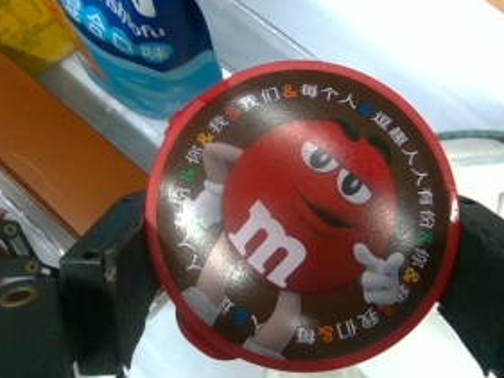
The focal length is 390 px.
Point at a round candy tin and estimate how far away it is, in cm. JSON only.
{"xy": [304, 214], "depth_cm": 8.2}
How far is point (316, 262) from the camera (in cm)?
8.2
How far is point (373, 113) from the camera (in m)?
0.081
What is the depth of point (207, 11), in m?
0.295
